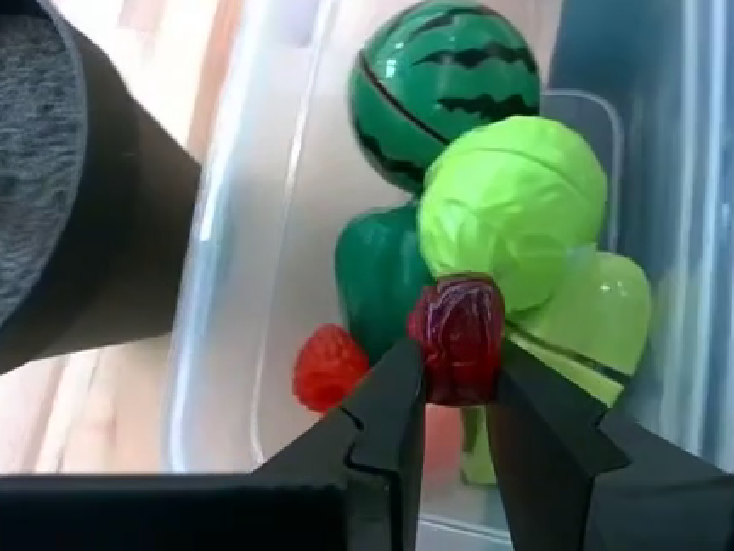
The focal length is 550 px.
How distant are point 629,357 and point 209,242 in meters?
0.11

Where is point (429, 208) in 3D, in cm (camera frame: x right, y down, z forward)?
(1.5, -1.6, 13.1)

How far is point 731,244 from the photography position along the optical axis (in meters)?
0.10

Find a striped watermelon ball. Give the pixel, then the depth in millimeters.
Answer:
(444, 70), 152 millimeters

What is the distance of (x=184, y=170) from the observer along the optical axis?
20.1 cm

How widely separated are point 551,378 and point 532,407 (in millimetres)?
11

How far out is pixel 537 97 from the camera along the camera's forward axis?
0.536 feet

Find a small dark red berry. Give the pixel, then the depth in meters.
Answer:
(457, 334), 0.095 meters

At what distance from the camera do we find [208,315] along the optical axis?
0.14 m

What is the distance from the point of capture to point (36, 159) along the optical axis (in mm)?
164

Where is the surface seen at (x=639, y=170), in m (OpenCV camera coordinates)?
(0.091, -0.035, 0.175)

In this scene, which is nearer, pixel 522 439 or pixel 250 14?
pixel 522 439

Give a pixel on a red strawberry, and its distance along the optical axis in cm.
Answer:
(325, 368), 16.0 cm

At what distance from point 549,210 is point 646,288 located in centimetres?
4.3

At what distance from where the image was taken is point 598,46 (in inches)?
7.24

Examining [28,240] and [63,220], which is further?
[28,240]

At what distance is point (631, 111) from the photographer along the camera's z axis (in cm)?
18.3

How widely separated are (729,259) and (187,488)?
10.6 cm

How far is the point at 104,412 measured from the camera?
243 millimetres

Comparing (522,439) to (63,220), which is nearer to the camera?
(522,439)
